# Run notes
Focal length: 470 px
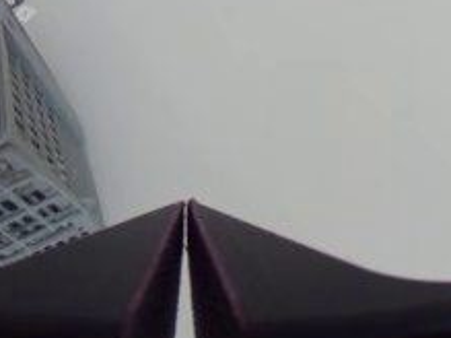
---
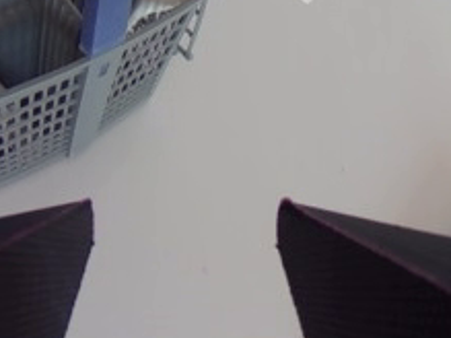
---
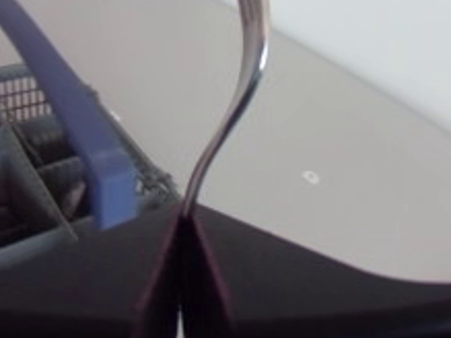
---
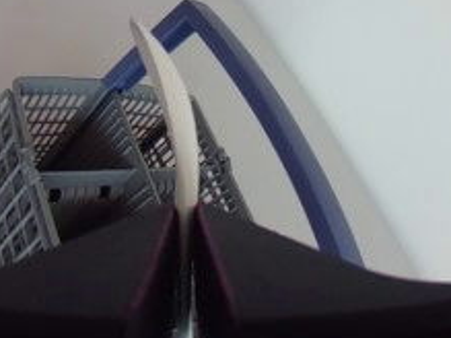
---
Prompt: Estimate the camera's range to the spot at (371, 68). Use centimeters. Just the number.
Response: 72.8

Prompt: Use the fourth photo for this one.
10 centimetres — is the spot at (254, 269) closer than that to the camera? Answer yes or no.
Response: yes

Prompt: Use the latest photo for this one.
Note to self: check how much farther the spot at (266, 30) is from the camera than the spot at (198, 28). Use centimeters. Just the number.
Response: 59.3

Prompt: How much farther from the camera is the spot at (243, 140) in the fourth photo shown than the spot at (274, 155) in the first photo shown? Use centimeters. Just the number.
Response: 33.2

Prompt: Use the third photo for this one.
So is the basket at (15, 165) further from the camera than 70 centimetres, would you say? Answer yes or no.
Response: no

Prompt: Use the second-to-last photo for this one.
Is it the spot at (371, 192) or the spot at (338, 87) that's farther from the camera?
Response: spot at (338, 87)

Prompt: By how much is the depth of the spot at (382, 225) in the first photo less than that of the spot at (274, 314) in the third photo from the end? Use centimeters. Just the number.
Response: 7.3

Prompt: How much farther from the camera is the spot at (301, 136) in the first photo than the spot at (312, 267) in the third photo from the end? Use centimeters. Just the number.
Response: 16.1

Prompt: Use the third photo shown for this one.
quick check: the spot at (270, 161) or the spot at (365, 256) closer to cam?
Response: spot at (365, 256)

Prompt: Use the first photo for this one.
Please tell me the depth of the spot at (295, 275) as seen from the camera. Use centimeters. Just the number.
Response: 6.1

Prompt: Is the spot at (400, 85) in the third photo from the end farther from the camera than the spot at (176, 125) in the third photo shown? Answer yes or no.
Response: no

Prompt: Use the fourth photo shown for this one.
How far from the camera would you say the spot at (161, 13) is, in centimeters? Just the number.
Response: 62.8

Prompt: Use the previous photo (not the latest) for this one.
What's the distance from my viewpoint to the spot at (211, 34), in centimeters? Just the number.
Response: 71.8

